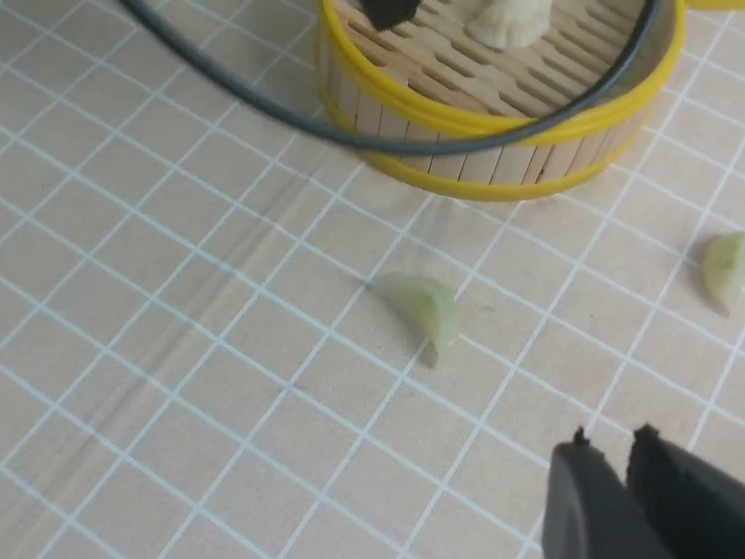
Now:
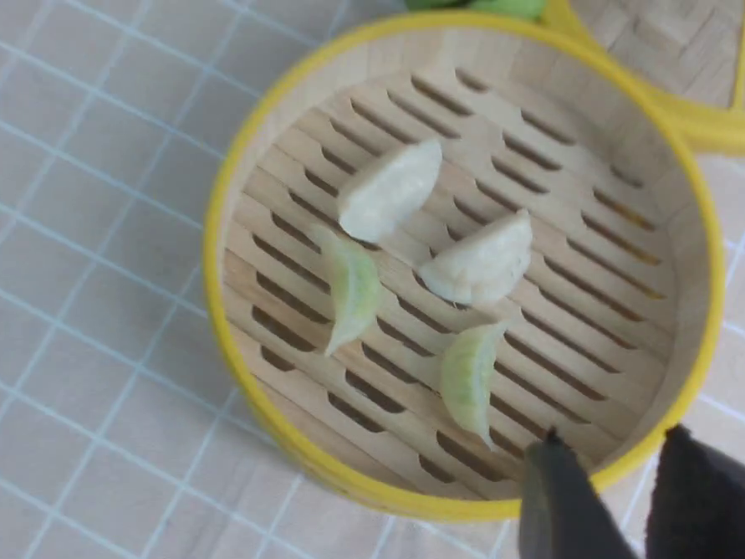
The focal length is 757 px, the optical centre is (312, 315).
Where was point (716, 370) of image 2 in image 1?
[679, 127]
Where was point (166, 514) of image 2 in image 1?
[260, 176]
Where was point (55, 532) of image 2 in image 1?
[175, 179]
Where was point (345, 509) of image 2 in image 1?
[396, 185]
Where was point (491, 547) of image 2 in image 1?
[507, 217]
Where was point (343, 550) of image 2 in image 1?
[392, 210]
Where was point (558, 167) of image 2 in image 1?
out of view
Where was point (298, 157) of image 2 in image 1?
out of view
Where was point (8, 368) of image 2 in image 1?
[153, 79]
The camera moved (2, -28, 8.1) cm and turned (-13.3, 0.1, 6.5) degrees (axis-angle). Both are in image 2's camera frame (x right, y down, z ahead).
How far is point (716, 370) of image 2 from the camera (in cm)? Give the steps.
Match in image 1: (679, 127)
Lens distortion: small
With the camera's turn undone = (679, 127) rotated by (13.3, -0.1, -6.5) degrees = (677, -121)
Disparity in y = -121 - 370 = -491 px
Pixels from centre = -121 - 315 = -436 px
Depth = (focal length · move down - pixels from centre · move ahead) / disparity = (757 · (-28) - (-436) · 8.1) / (-491) = (-21196 - (-3531.6)) / (-491) = -17664.4 / (-491) = 36.0 cm
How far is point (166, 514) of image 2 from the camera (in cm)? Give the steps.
Match in image 1: (260, 176)
Lens distortion: small
With the camera's turn undone = (260, 176) rotated by (13.3, -0.1, -6.5) degrees = (228, -9)
Disparity in y = -9 - 514 = -523 px
Pixels from centre = -9 - 315 = -324 px
Depth = (focal length · move down - pixels from centre · move ahead) / disparity = (757 · (-28) - (-324) · 8.1) / (-523) = (-21196 - (-2624.4)) / (-523) = -18571.6 / (-523) = 35.5 cm
